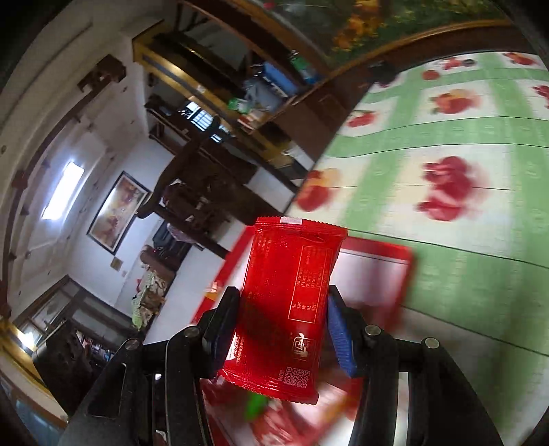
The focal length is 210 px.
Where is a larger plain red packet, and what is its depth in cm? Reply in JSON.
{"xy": [288, 298], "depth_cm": 11.4}
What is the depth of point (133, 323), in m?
3.414
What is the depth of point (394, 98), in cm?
30.8
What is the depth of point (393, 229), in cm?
18.4
